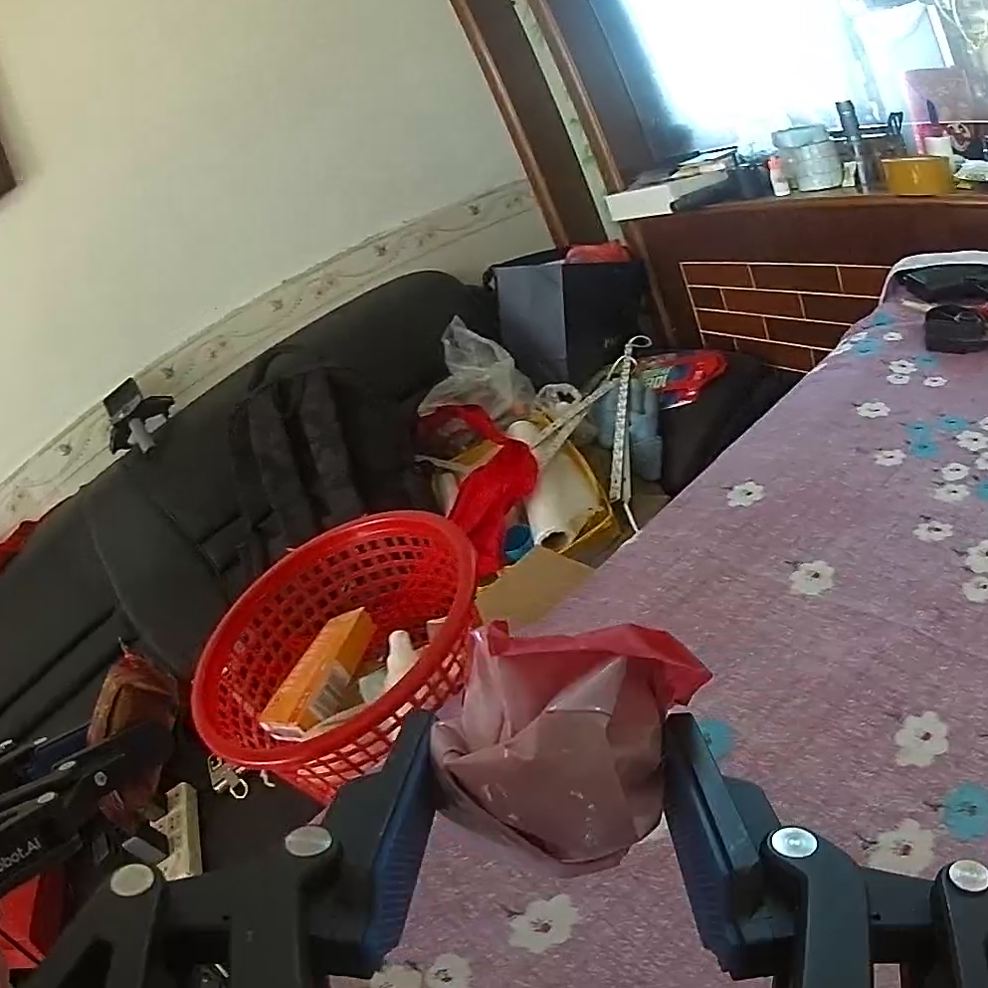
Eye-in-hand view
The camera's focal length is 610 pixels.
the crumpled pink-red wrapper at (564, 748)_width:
3.7 cm
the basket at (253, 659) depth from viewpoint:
40.5 cm
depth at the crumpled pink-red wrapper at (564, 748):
9.1 cm
